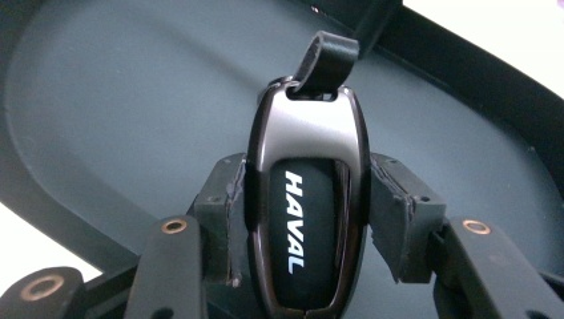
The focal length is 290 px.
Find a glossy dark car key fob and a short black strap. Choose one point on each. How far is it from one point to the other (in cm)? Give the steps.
Glossy dark car key fob: pixel (307, 156), depth ≈ 8.8 cm
Short black strap: pixel (331, 55), depth ≈ 7.8 cm
Gap in the image plane ≈ 2.8 cm
Depth gap = 8.8 − 7.8 = 1.0 cm
Total distance = √(gap in the image plane² + depth gap²) = √(2.8² + 1.0²) = 3.0 cm
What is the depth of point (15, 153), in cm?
13.1
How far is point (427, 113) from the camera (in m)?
0.149
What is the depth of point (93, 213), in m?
0.129
